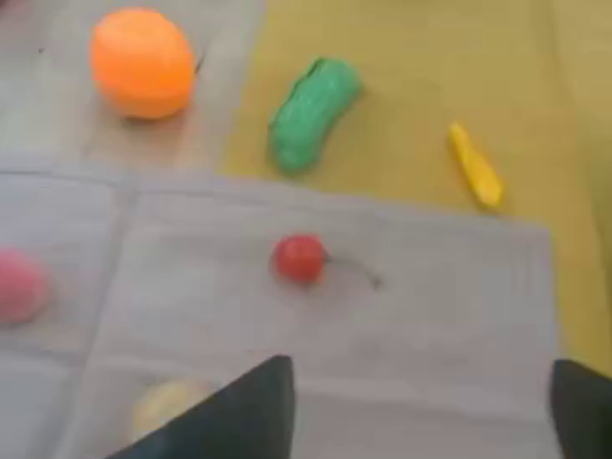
To crop this photo so the orange ribbed toy pumpkin is cut out but the red berry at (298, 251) stays in, which side should be trimmed: right or left?
a: right
b: left
b

Which direction, left or right, would the red berry need to go to end up on the other side of the orange ribbed toy pumpkin as seen by the camera?
a: left
b: right
a

After applying np.flipud to the image, which would appear higher, the red berry or the orange ribbed toy pumpkin?
a: the red berry
b: the orange ribbed toy pumpkin
a

If paint floods the photo upward from the bottom, does the red berry stay clear of it longer than the orange ribbed toy pumpkin?
a: yes
b: no
b

